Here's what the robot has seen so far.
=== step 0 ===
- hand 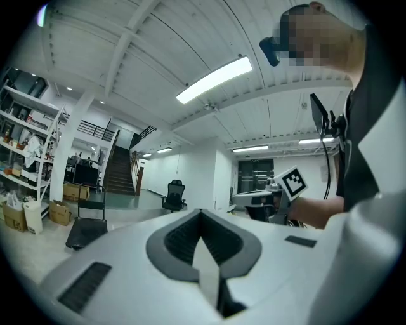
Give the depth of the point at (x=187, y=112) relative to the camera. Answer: I'd estimate 7.3 feet.
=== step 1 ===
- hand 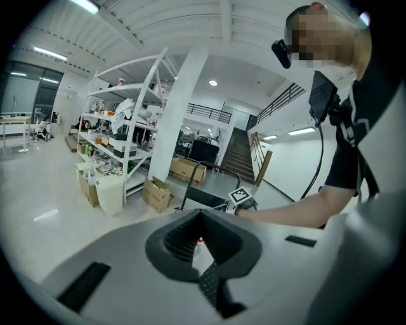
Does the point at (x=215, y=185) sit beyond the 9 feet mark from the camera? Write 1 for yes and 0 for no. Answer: 0
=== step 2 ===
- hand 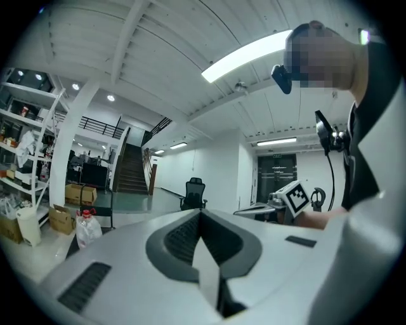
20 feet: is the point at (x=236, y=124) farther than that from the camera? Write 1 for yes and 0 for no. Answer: 0
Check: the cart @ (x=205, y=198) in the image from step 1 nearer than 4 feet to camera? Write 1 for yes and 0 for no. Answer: 1
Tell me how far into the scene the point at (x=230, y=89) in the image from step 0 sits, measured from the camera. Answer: Somewhere near 4.9 feet.
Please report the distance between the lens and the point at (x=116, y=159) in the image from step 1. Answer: Estimated at 3.0 feet.
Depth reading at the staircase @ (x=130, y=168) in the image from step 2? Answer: 13.0 feet from the camera.
